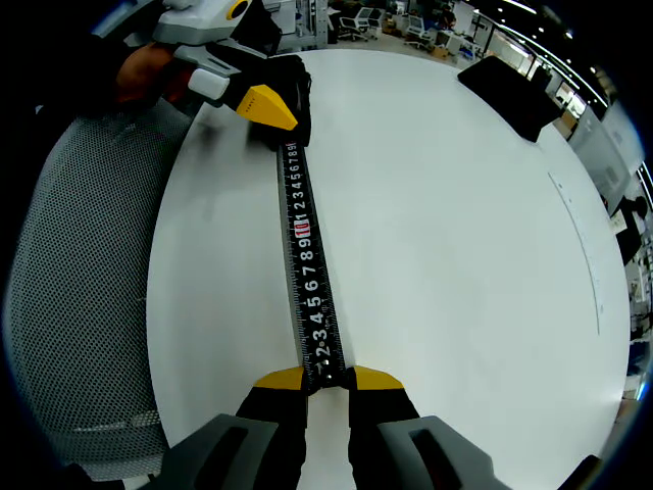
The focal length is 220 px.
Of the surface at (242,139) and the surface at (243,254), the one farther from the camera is the surface at (242,139).
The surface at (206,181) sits 17.8 cm from the camera.
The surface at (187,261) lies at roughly 15.0 cm from the camera.
